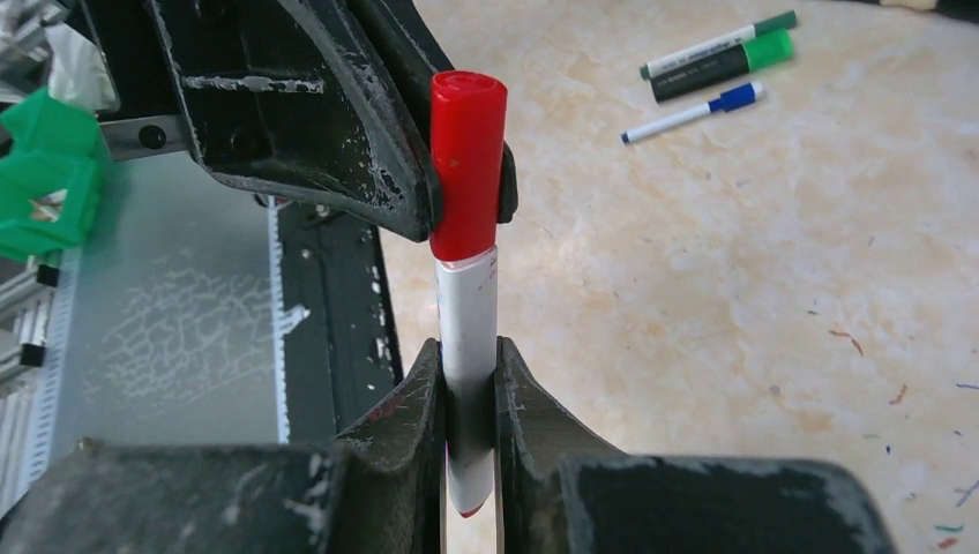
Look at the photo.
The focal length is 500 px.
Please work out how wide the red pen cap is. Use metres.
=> 0.01
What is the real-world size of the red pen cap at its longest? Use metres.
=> 0.03
